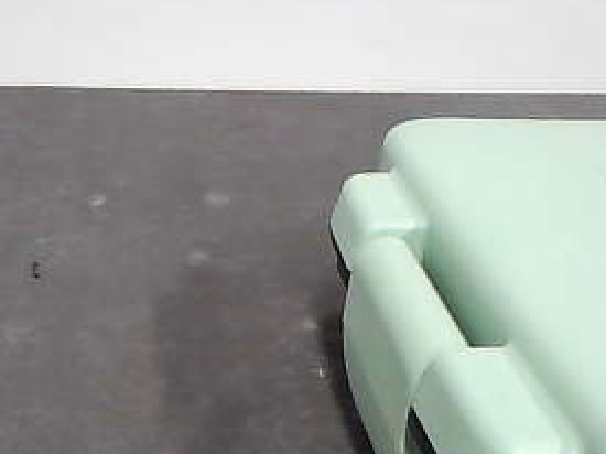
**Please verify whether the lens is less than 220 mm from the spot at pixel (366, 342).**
Nope

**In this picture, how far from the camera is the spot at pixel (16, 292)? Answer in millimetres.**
431

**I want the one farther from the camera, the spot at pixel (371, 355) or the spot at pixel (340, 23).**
spot at pixel (340, 23)

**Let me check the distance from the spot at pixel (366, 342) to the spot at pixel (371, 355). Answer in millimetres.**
7

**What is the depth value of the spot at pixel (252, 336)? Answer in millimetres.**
413

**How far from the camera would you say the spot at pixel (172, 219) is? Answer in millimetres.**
513

